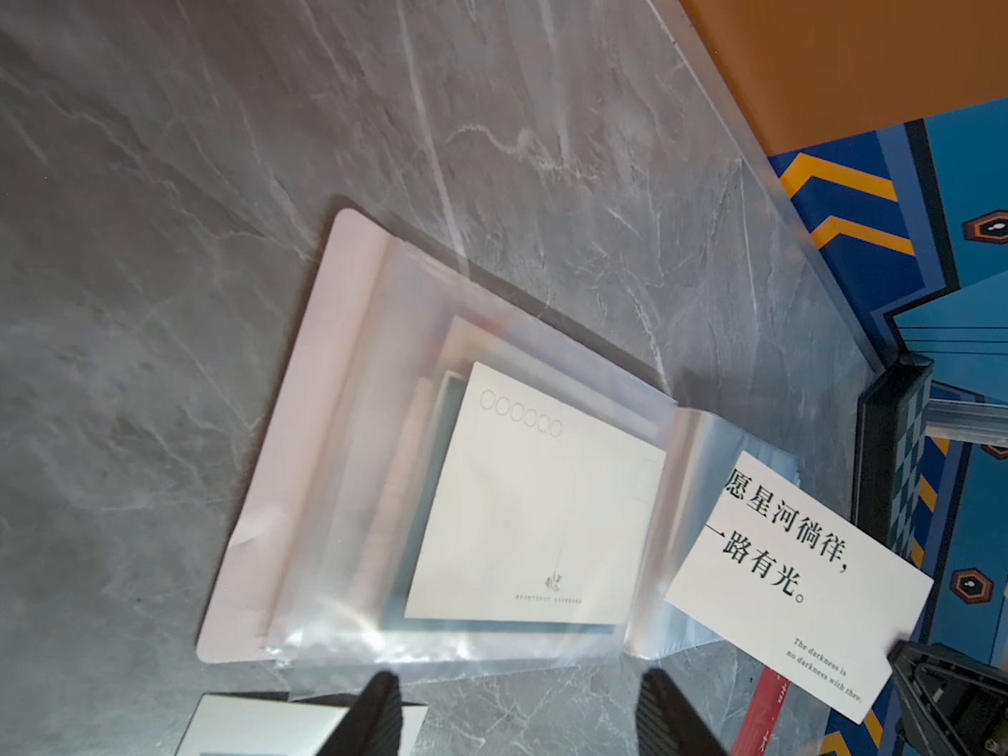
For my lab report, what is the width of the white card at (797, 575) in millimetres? 93 millimeters
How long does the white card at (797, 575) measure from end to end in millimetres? 133 millimeters
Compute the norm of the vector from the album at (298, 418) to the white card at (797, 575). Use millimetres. 278 millimeters
